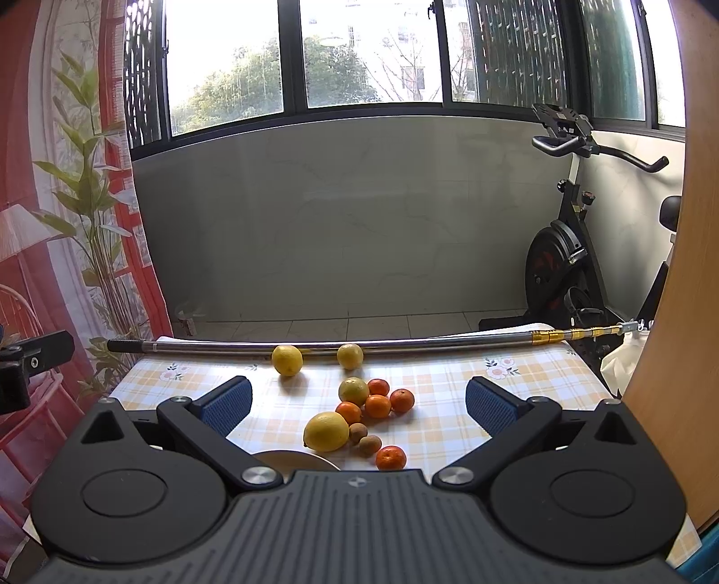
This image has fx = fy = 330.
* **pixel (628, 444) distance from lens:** 5.7 cm
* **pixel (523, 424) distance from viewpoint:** 7.3 cm
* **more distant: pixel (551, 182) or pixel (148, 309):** Pixel (551, 182)
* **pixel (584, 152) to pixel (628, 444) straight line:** 122.5 cm
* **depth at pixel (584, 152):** 88.7 cm
